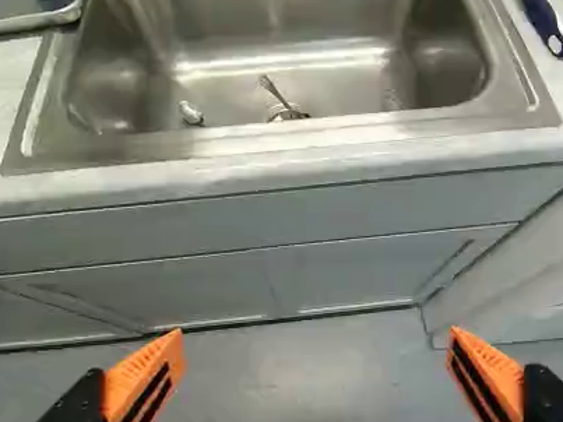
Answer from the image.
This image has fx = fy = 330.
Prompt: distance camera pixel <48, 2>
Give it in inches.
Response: approx. 20.4in

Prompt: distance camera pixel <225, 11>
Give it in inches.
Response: approx. 27.6in

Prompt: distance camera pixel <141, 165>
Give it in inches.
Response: approx. 15.4in

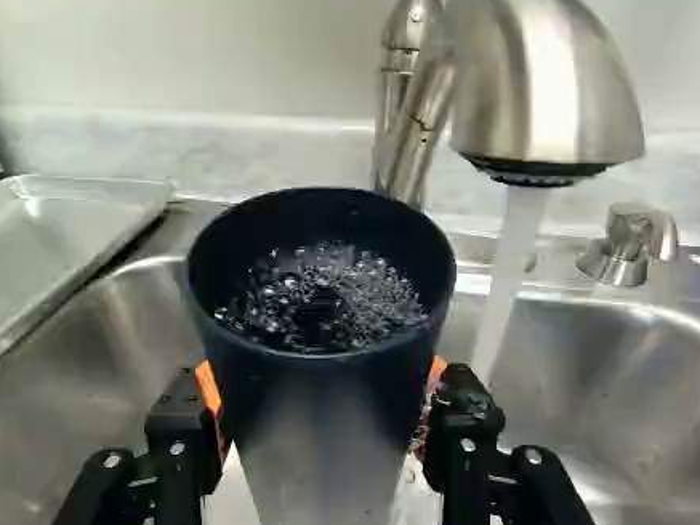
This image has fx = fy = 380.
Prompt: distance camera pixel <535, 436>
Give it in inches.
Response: approx. 15.4in

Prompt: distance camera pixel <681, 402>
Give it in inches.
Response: approx. 12.6in

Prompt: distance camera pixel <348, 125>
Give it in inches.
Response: approx. 16.1in

